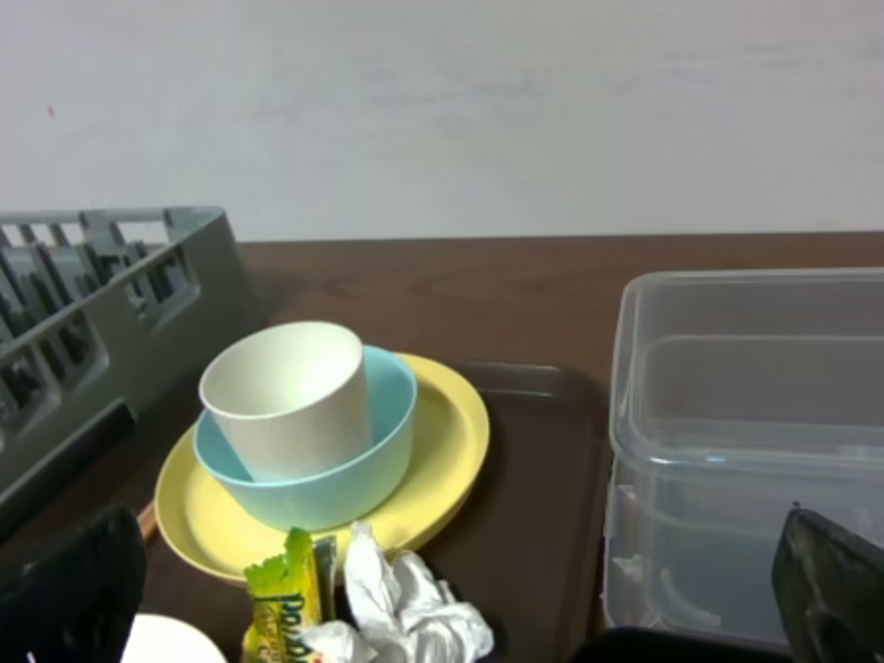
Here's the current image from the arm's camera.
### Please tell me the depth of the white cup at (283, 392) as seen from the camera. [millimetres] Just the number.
321

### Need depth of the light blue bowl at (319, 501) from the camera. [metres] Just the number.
0.304

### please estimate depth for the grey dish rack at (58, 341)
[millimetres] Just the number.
368

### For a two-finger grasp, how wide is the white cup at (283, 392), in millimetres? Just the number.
67

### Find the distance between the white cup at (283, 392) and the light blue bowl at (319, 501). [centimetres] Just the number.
5.7

